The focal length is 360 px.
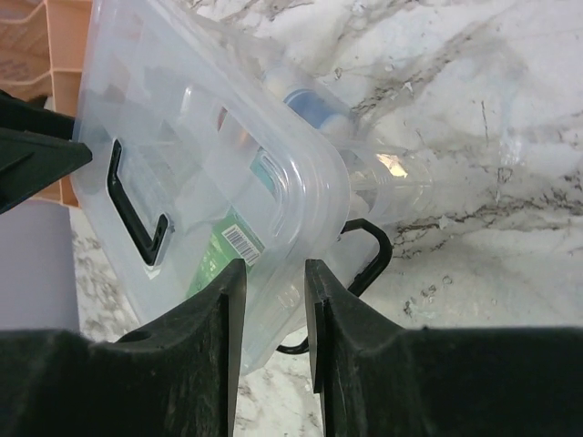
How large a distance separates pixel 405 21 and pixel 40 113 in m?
0.277

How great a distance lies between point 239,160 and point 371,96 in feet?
0.459

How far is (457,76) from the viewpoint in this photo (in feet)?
0.692

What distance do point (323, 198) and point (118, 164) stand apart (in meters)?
0.164

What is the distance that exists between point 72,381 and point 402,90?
0.797 feet

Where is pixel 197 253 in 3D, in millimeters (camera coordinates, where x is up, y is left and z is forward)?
(-17, 48, 178)

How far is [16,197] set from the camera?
0.825 ft

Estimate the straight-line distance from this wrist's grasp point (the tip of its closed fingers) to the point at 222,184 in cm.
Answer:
4.3

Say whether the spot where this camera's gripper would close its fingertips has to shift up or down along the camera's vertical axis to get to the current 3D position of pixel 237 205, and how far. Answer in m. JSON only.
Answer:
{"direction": "up", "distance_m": 0.025}

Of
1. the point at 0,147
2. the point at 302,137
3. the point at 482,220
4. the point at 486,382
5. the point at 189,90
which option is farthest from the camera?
the point at 0,147

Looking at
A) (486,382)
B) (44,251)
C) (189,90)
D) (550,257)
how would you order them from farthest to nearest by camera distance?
(44,251) → (550,257) → (189,90) → (486,382)

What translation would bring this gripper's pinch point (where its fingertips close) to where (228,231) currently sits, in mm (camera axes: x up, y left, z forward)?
(13, 22, 9)

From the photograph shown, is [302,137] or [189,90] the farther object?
[189,90]

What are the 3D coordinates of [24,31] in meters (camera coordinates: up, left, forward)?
(0.278, 0.396, 0.523)

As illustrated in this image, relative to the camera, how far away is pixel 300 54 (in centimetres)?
28.7

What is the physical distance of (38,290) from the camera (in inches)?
28.12

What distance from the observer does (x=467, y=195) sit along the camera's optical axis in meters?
0.214

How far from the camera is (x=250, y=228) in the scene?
5.83 inches

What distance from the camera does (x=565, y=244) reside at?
18.5 cm

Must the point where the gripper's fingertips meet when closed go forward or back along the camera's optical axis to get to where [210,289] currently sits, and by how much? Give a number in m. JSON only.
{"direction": "back", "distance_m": 0.044}

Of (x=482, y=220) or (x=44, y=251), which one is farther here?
(x=44, y=251)

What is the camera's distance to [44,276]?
0.719 meters

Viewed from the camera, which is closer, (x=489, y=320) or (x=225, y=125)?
(x=225, y=125)

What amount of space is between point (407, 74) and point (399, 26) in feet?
0.103

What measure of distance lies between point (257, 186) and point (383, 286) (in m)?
0.152

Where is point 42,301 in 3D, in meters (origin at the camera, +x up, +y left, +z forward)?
(-0.166, 0.511, 0.722)

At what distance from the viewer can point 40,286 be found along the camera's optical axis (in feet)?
2.349
